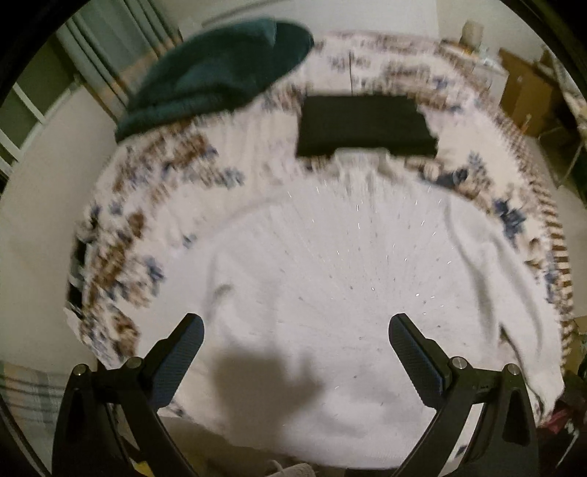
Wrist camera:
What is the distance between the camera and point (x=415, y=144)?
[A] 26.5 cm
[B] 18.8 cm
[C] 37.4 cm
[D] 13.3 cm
[C] 37.4 cm
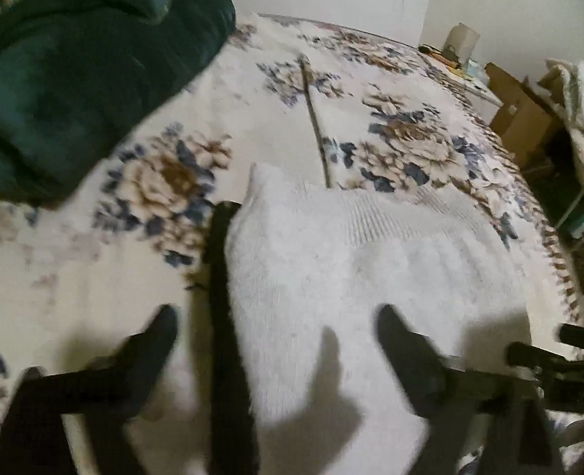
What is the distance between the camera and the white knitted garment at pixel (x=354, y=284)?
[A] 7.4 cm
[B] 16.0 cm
[B] 16.0 cm
